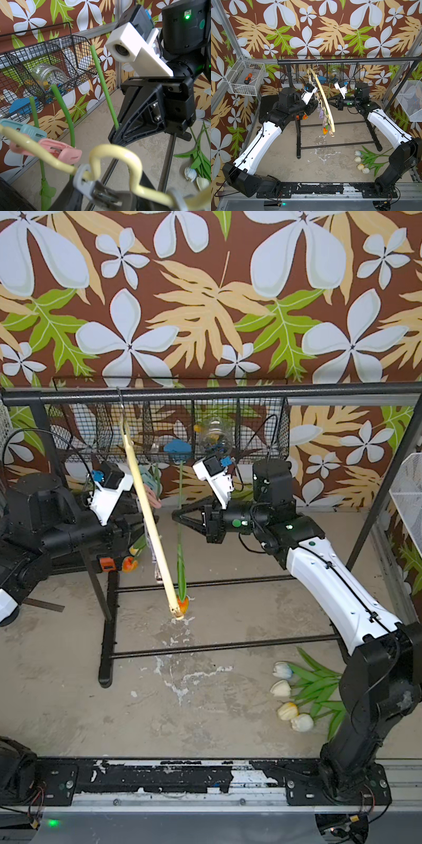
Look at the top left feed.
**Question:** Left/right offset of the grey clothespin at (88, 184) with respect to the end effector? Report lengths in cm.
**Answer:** 1.4 left

